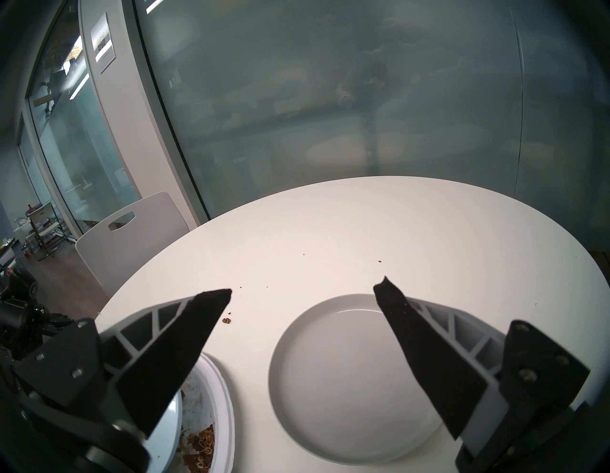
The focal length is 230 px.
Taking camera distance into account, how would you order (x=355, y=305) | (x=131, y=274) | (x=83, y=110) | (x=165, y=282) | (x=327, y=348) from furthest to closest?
(x=83, y=110) > (x=131, y=274) > (x=165, y=282) > (x=355, y=305) > (x=327, y=348)

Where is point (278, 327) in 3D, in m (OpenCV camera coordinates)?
(-0.031, 0.128, 0.303)

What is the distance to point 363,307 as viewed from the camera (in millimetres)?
299

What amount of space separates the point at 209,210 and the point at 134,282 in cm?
83.3

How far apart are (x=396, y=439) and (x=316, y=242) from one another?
33.6cm

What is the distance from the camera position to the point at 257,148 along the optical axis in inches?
37.22

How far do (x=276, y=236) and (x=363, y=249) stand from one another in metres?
0.20

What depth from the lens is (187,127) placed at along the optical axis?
3.316 feet

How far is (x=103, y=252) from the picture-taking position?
2.568 ft

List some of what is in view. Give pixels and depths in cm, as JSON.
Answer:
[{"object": "plain grey round plate", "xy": [346, 379], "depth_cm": 22.5}]

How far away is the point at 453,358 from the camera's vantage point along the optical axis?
0.06 metres

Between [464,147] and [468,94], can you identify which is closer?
[468,94]

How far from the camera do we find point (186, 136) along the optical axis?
1041mm

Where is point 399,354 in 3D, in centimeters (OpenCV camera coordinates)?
(10.5, 13.2, 23.4)

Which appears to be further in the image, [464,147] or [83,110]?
[83,110]

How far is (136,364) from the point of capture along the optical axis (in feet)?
0.18

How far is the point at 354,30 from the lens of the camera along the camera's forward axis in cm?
59.8

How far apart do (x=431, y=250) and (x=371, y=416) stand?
26.7 cm
